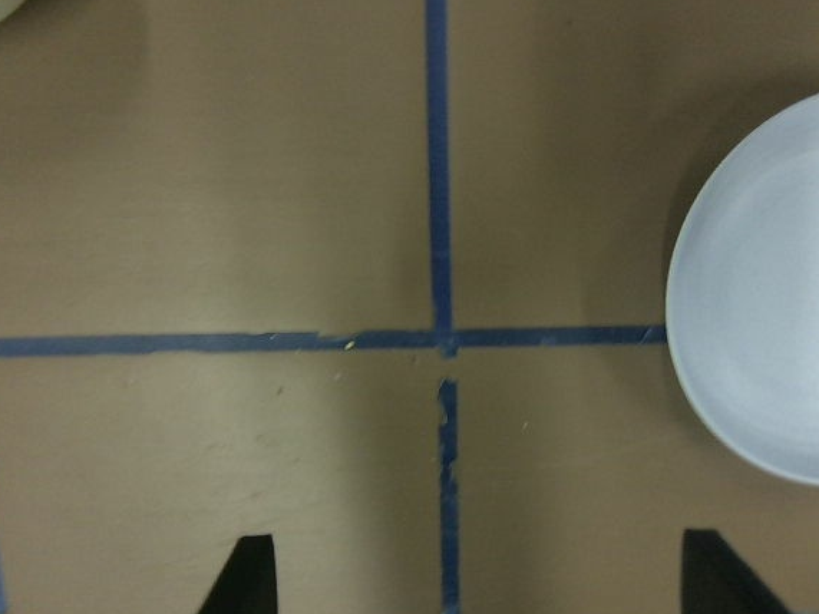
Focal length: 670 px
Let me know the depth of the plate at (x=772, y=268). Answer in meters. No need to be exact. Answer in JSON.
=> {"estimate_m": 0.34}
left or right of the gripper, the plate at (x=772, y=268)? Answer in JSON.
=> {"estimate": "right"}
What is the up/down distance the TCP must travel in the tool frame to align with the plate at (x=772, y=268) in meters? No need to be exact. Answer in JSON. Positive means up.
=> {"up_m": 0.06}
